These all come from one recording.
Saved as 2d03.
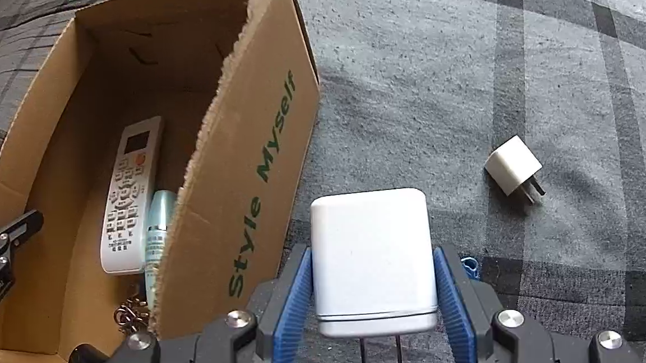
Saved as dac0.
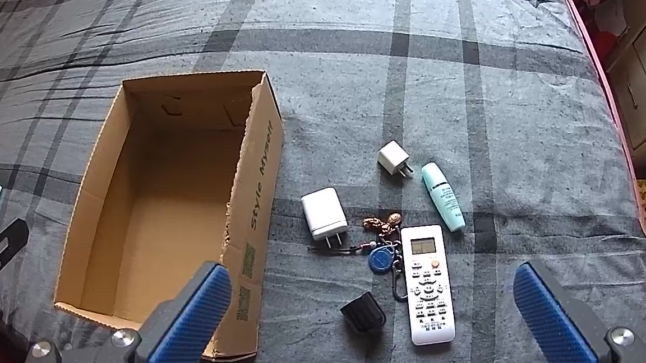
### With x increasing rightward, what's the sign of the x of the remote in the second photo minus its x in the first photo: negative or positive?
positive

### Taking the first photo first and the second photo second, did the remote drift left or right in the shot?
right

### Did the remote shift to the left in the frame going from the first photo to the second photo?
no

